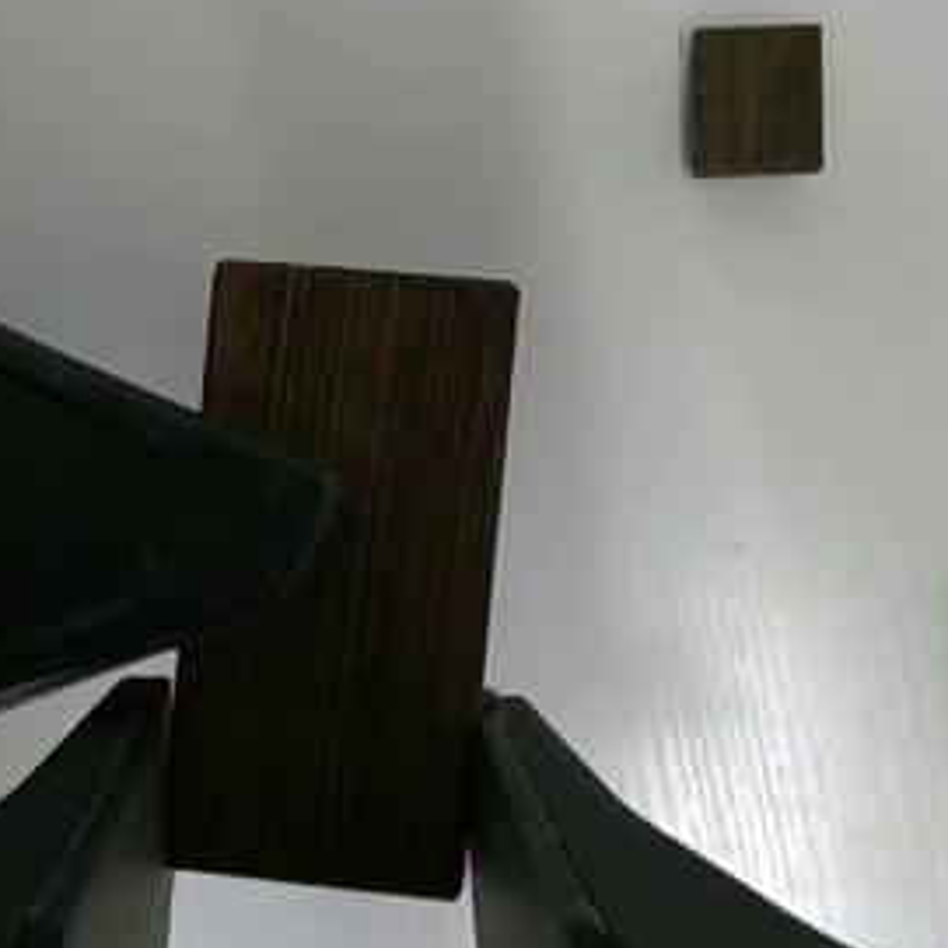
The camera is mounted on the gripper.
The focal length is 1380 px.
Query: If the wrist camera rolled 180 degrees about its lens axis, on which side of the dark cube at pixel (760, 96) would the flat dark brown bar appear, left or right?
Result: Right
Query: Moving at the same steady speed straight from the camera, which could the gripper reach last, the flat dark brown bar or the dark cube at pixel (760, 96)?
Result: The dark cube
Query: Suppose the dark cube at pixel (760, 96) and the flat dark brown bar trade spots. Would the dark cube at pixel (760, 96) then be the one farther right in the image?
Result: No
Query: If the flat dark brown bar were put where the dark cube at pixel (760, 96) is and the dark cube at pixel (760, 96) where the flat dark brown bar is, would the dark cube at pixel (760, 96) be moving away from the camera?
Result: No
